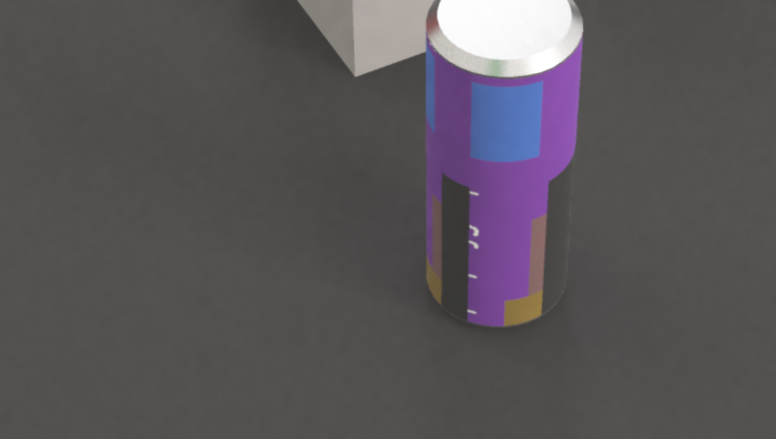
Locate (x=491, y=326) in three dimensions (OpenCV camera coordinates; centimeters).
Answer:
(3.9, 4.0, 80.1)

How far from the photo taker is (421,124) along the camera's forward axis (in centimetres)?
88.3

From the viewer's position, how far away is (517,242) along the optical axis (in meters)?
0.769

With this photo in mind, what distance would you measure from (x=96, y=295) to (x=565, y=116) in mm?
201

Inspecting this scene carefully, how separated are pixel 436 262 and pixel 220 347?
0.087m

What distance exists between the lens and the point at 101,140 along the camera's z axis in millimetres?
880

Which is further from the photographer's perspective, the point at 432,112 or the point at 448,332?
the point at 448,332

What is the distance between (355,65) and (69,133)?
0.122m

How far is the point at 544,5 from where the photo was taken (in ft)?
2.391

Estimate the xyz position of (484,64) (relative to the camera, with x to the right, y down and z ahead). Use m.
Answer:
(0.032, -0.051, 0.711)

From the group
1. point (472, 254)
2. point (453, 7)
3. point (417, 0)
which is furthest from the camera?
point (417, 0)

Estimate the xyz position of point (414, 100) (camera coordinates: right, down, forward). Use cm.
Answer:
(1.1, -4.9, 89.3)

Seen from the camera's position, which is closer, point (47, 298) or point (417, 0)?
point (47, 298)

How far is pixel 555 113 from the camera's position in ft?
2.397

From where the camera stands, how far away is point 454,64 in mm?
715

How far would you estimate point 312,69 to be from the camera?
907 millimetres

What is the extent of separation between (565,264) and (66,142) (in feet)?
0.711

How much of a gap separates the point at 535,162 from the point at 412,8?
0.170 m

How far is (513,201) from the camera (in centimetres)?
75.3

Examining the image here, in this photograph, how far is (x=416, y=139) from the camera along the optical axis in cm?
87.7

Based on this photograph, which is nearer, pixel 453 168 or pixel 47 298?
pixel 453 168

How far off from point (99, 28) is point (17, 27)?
3.5cm

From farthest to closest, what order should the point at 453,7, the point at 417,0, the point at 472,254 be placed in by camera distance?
the point at 417,0, the point at 472,254, the point at 453,7
